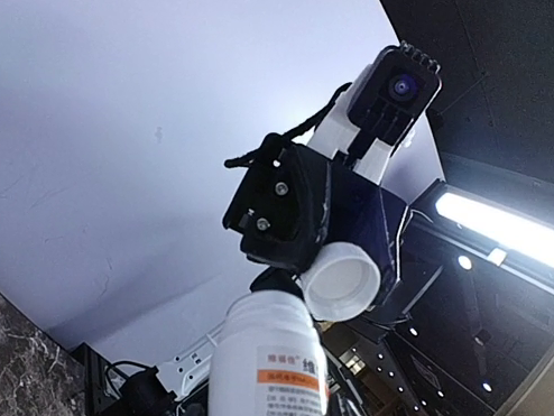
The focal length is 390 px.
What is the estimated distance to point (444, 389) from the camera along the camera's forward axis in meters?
4.943

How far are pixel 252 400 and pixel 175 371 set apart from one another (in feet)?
1.630

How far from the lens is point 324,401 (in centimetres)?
8.3

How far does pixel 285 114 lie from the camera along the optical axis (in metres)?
0.737

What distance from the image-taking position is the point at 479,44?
251.7 centimetres

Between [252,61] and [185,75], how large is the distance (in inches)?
5.08

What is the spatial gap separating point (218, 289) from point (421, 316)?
15.981ft

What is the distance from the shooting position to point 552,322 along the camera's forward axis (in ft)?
9.836

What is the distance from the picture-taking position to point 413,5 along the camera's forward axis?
266.7 cm

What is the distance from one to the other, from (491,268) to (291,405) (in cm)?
73.1

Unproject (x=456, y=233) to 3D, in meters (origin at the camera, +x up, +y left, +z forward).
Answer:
(-0.053, -0.379, 0.750)

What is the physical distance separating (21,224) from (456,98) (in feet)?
10.427

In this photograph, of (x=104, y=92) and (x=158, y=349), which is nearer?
(x=104, y=92)

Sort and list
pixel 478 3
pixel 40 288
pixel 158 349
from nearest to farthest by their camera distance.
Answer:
pixel 40 288 → pixel 158 349 → pixel 478 3

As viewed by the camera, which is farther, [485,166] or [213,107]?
[485,166]

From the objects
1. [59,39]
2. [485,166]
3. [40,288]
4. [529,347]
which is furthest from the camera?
[529,347]

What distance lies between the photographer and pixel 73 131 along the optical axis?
579 mm

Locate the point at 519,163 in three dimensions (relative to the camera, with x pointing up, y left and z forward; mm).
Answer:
(385, -2059, 2808)

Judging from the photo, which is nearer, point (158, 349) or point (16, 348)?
point (16, 348)

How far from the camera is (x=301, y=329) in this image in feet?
0.322

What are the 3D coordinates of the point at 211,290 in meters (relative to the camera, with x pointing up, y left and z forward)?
(-0.174, 0.137, 0.788)

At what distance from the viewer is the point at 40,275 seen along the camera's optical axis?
2.017ft

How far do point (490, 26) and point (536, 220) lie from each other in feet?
8.008
